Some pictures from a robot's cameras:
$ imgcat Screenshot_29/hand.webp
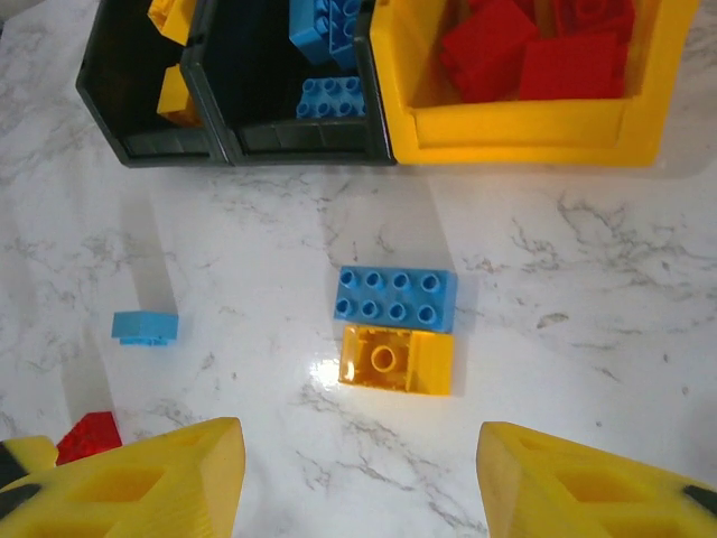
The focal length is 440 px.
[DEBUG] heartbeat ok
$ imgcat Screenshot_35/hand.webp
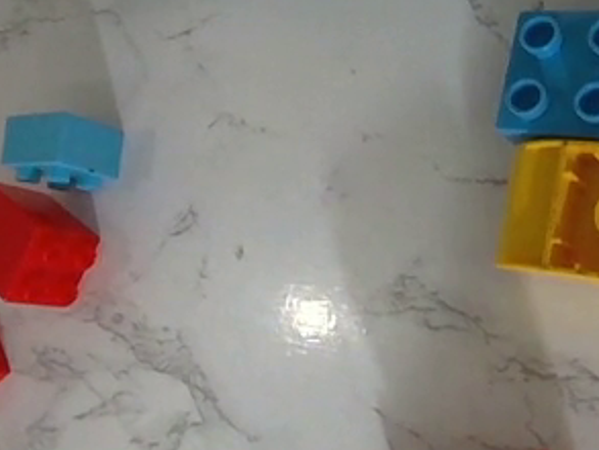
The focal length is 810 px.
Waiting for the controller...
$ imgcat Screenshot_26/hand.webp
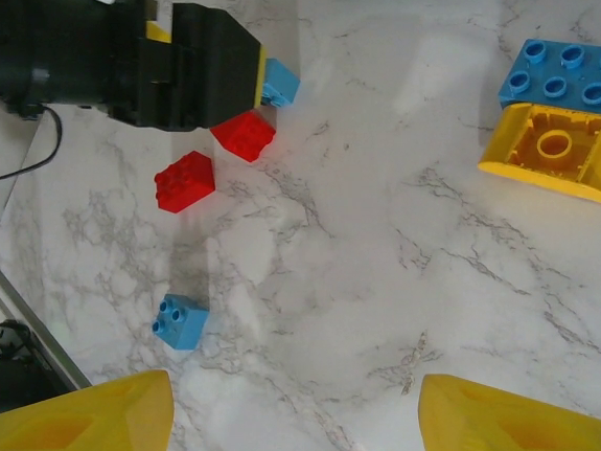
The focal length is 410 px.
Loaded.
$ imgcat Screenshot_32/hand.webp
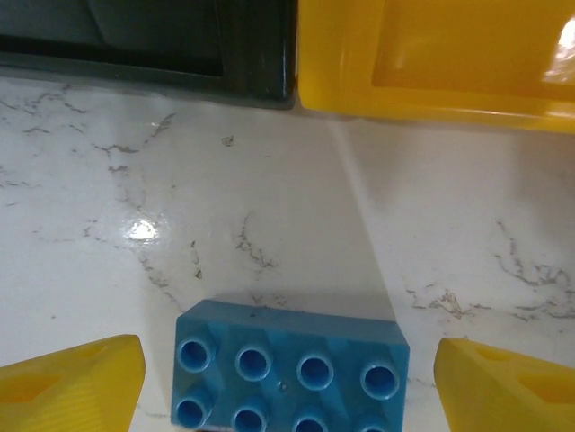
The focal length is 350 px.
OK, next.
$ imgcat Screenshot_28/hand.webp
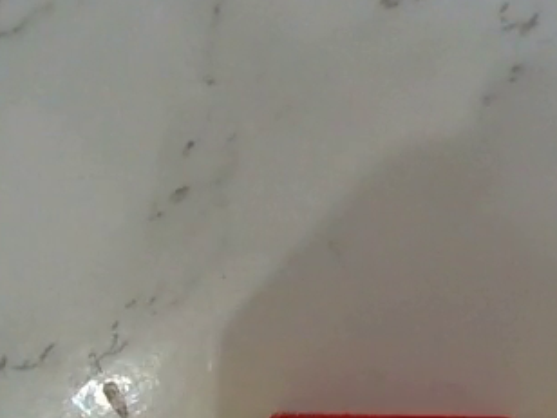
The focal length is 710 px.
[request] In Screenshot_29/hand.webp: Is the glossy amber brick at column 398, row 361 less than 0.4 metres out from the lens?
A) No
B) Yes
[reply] B
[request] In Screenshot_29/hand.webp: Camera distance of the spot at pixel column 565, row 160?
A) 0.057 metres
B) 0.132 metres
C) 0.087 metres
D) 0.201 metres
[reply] D
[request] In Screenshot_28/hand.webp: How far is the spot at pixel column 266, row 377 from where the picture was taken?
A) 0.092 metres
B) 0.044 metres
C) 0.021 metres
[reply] A
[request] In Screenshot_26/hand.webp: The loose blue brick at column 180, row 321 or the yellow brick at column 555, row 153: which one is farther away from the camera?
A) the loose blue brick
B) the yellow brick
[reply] A
